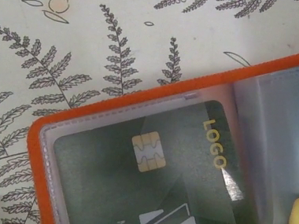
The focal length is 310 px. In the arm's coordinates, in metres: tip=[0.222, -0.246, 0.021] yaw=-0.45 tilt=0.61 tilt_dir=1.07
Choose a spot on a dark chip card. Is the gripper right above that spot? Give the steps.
Dark chip card: at (144, 191)
Spot straight below the gripper: (137, 216)
Offset right in the picture ≈ 0.003 m
Offset up in the picture ≈ 0.008 m
Picture right, in the arm's axes = (cos(yaw), sin(yaw)) = (cos(-0.45), sin(-0.45)) = (0.900, -0.435)
Picture up, in the arm's axes = (-sin(yaw), cos(yaw)) = (0.435, 0.900)
Move = offset right × picture right + offset up × picture up = 0.003 × (0.900, -0.435) + 0.008 × (0.435, 0.900) = (0.006, 0.006) m
Goal = tip + move = (0.222, -0.246) + (0.006, 0.006) = (0.228, -0.240) m
Length of the move = √(0.006² + 0.006²) = 0.008 m
Lined up (within 0.02 m)? 0.008 < 0.02, so yes
